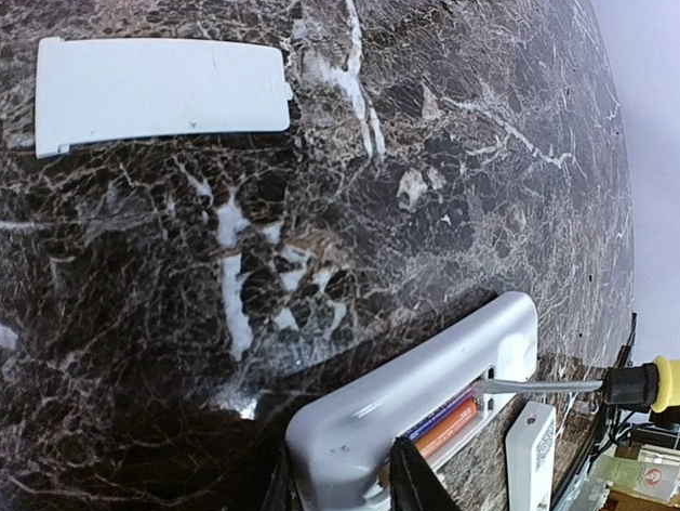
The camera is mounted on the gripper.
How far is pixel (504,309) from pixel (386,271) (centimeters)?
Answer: 6.1cm
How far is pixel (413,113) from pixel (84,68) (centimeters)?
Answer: 10.6cm
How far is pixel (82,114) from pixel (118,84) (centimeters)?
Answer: 1.0cm
